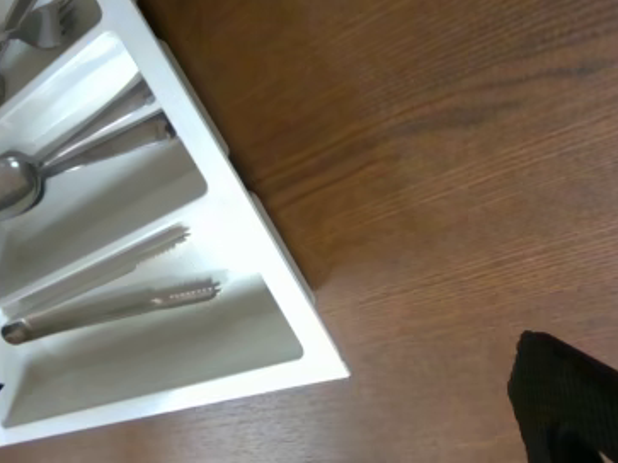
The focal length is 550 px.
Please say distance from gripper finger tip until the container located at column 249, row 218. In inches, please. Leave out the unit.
7.1
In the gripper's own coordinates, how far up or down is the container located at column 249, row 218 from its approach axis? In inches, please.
2.8 down
